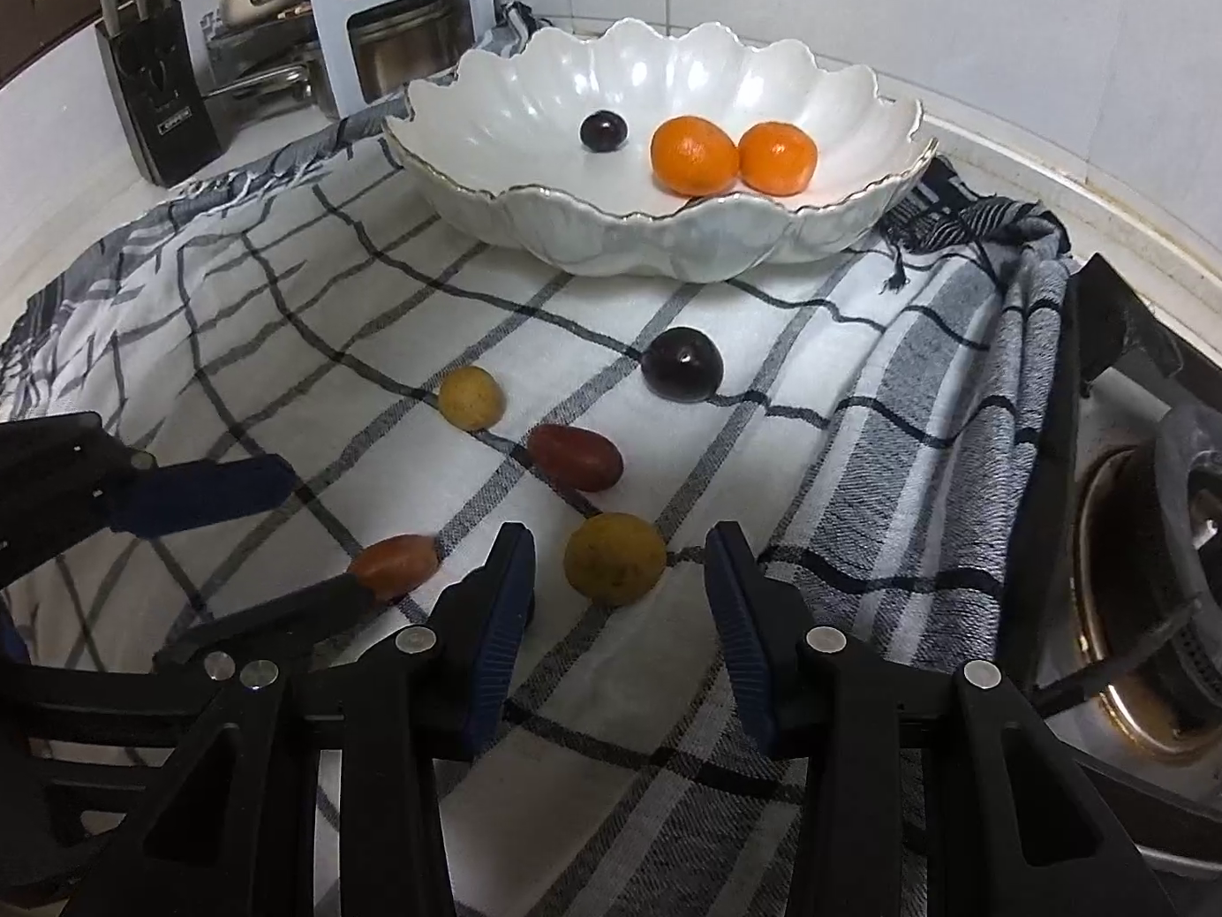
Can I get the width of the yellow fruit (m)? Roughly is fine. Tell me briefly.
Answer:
Approximately 0.03 metres.
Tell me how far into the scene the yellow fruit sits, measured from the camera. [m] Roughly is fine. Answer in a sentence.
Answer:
The camera is 0.14 metres from the yellow fruit.
